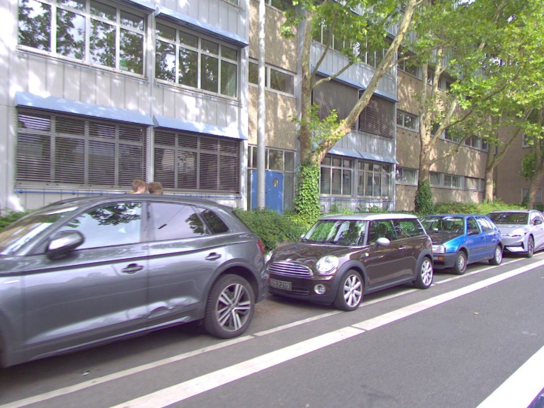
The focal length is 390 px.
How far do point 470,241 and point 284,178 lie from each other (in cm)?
1132

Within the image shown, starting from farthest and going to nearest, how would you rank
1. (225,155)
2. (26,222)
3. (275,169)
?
(275,169) → (225,155) → (26,222)

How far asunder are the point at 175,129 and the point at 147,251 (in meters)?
10.9

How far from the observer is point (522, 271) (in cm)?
979

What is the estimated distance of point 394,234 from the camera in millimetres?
7354

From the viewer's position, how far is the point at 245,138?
16167 millimetres

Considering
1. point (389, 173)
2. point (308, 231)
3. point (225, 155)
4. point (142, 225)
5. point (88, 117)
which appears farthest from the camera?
point (389, 173)

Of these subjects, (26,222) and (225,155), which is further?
(225,155)

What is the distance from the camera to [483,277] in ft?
29.4

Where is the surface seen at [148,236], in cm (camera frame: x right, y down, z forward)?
(-126, 32, 387)

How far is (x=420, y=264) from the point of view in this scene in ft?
24.7

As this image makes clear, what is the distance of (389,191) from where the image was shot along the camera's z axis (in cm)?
2537

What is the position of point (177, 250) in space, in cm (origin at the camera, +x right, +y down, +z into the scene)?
(-100, 48, 403)

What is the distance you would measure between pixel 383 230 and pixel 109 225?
5064 mm

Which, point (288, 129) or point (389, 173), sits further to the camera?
point (389, 173)

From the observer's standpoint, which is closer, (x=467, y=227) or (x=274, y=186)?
(x=467, y=227)

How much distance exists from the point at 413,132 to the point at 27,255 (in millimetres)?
28312

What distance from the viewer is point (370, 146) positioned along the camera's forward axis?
912 inches

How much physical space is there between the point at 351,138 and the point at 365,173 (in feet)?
18.3

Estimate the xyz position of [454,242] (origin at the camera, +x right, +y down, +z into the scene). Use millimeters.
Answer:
(4197, 857, 9338)

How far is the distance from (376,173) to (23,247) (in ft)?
82.0

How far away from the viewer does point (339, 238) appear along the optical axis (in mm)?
6791

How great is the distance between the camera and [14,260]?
2979mm
